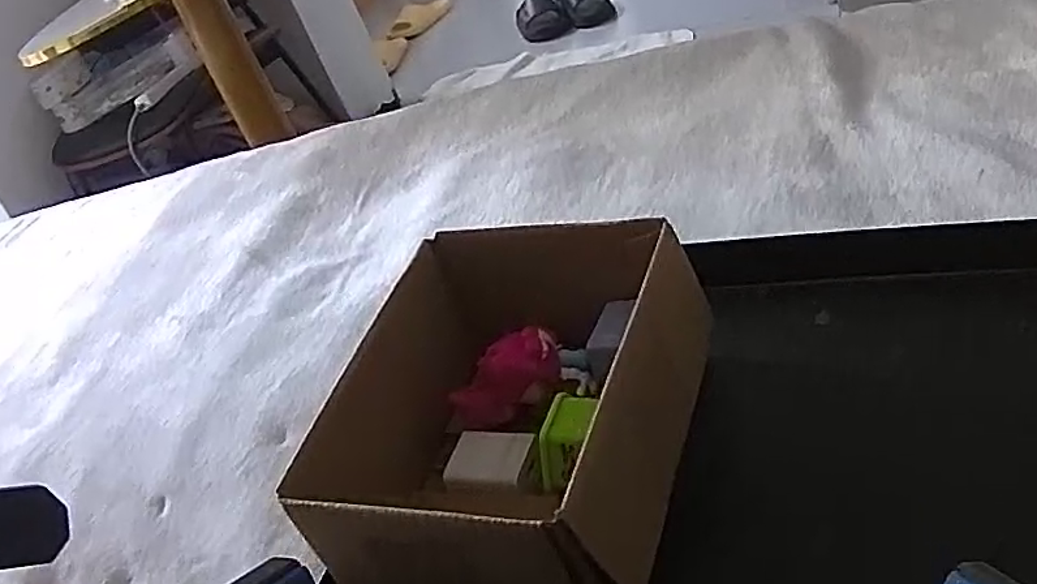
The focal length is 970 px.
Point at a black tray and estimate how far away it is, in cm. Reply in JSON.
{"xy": [964, 389], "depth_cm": 45.3}
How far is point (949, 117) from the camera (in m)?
0.651
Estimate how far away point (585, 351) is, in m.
0.489
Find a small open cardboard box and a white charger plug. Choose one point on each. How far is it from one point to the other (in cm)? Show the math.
Small open cardboard box: at (495, 558), depth ≈ 37.3 cm
White charger plug: at (489, 456), depth ≈ 48.7 cm
Gap in the image plane ≈ 3.1 cm
Depth gap = 48.7 - 37.3 = 11.4 cm
Distance = √(gap in the image plane² + depth gap²) = √(3.1² + 11.4²) = 11.8 cm
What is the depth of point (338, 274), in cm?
76.2
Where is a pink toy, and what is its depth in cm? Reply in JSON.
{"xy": [511, 369], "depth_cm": 48.9}
